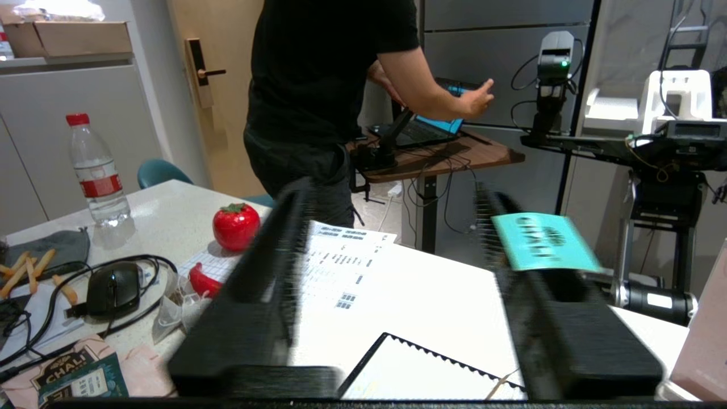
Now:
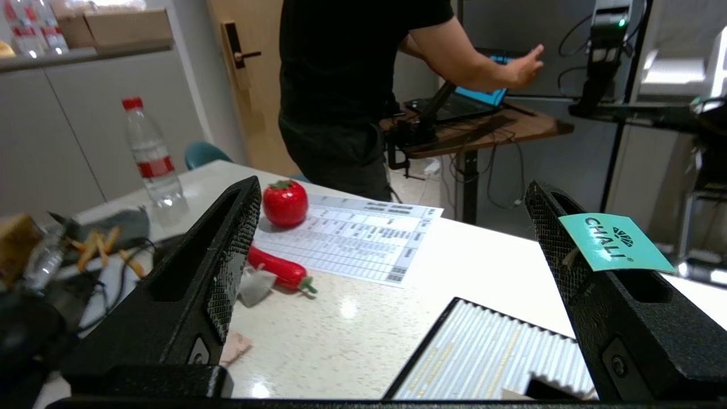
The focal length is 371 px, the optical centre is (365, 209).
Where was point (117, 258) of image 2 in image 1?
[49, 283]
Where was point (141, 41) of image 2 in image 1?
[97, 53]
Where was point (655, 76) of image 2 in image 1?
[596, 112]
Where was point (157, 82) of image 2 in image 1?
[112, 96]
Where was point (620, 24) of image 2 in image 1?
[563, 64]
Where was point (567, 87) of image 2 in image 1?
[519, 119]
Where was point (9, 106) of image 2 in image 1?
out of view
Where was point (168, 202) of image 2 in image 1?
[113, 223]
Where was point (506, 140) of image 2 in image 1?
[462, 167]
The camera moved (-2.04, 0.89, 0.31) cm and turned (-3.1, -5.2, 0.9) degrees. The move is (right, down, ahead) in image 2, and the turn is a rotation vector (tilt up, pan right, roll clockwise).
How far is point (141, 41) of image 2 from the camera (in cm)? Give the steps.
Match in image 1: (97, 53)
Lens distortion: small
Corrected for the turn = (97, 53) rotated by (3.1, 5.2, -0.9) degrees = (137, 43)
Parallax in x = 137 - 141 = -4 px, too small to triangulate
Depth by eye ≈ 165.0 cm
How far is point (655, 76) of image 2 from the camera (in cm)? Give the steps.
Match in image 1: (596, 112)
Lens distortion: small
Corrected for the turn = (596, 112) rotated by (3.1, 5.2, -0.9) degrees = (648, 79)
Parallax in x = 648 - 655 = -7 px, too small to triangulate
Depth by eye ≈ 133.2 cm
